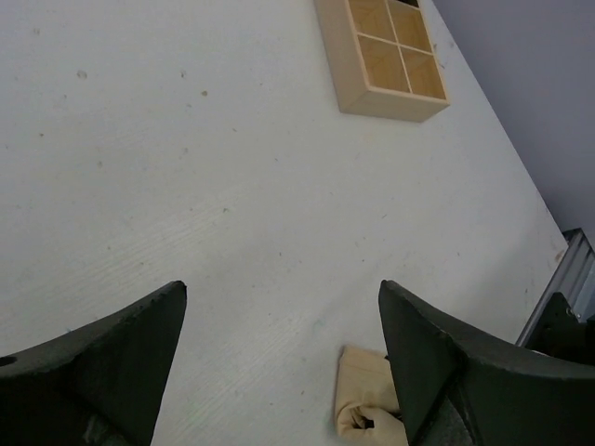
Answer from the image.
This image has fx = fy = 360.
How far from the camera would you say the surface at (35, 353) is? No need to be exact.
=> 8 centimeters
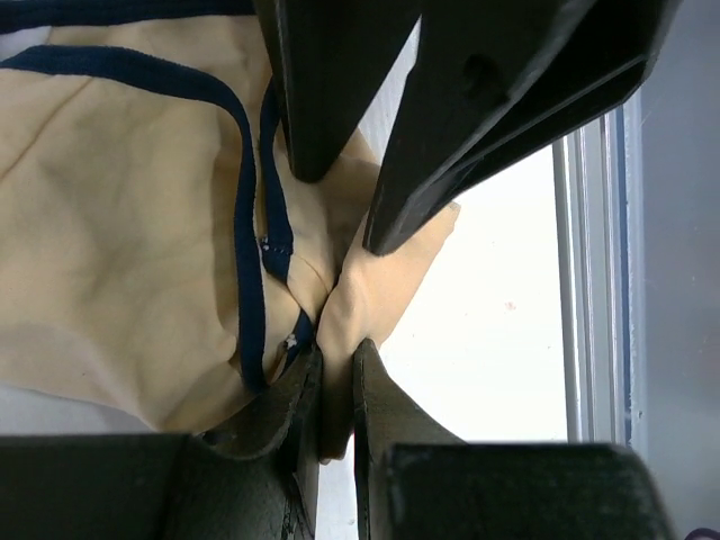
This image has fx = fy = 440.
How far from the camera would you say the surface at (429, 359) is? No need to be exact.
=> 19 centimeters
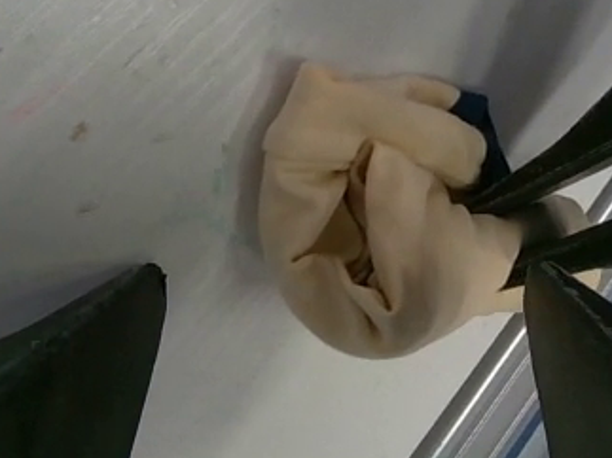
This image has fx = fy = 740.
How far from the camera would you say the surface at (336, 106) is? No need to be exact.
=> 15 centimeters
